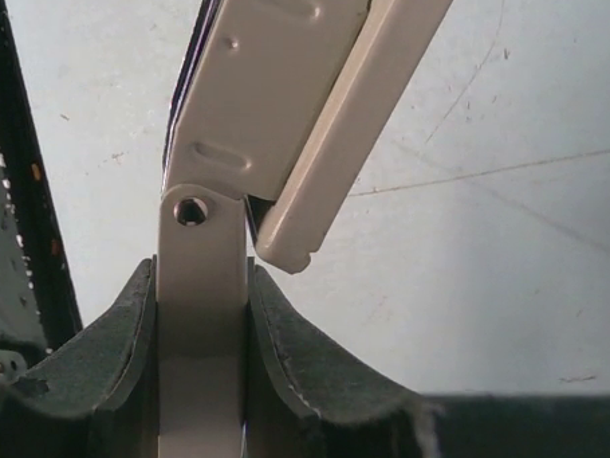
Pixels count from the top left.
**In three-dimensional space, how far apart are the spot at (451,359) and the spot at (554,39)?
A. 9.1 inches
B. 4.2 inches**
B.

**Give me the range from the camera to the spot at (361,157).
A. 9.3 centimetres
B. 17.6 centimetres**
A.

